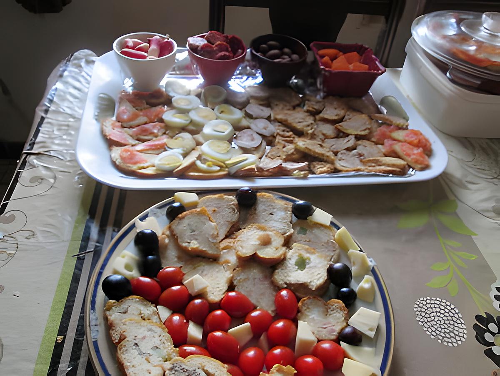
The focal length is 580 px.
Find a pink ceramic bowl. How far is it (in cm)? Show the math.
Pixel: (214, 66)
Edge pixels: (189, 59), (234, 71)
Size in pixels = √((234 - 189)² + (71 - 59)²) = 47 px
Real size ≈ 6.5 cm
Depth = focal length × real size / size in pixels = 580 × 6.5 / 47 = 80.2 cm
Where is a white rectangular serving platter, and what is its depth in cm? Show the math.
Pixel: (116, 178)
Edge pixels: (78, 138), (446, 158)
Size in pixels = √((446 - 78)² + (158 - 138)²) = 369 px
Real size ≈ 44.5 cm
Depth = focal length × real size / size in pixels = 580 × 44.5 / 369 = 69.9 cm
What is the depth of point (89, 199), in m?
0.670
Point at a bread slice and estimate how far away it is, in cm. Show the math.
Pixel: (257, 244)
Edge pixels: (221, 241), (286, 248)
Size in pixels = √((286 - 221)² + (248 - 241)²) = 65 px
Real size ≈ 6.8 cm
Depth = focal length × real size / size in pixels = 580 × 6.8 / 65 = 60.7 cm
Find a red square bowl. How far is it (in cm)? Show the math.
Pixel: (349, 76)
Edge pixels: (318, 62), (376, 77)
Size in pixels = √((376 - 318)² + (77 - 62)²) = 60 px
Real size ≈ 8.5 cm
Depth = focal length × real size / size in pixels = 580 × 8.5 / 60 = 82.2 cm
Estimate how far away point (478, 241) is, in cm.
66.9
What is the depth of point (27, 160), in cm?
70.8
